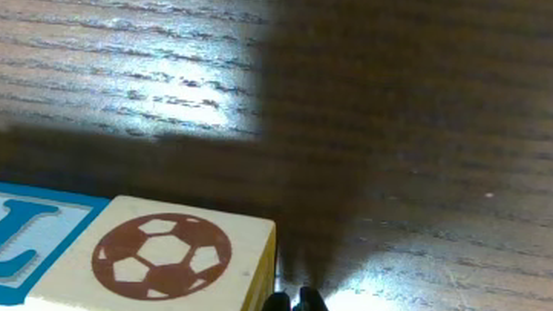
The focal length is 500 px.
Question: Estimate depth: pixel <506, 183>.
Answer: ~8.3 centimetres

Question: How far away does pixel <320, 236> sit from the point where this was shot?
Answer: ~9.3 centimetres

Question: In three-dimensional space, how far apart are pixel <506, 183> and pixel <529, 0>?
Answer: ~3.0 centimetres

Question: Camera distance of pixel <250, 46>?
Answer: ~7.9 centimetres

Question: Work out how far pixel <543, 222> is from the camera's viewpoint.
Answer: ~8.5 centimetres

Question: Estimate how far from the lens pixel <302, 130> is.
Answer: ~8.4 centimetres

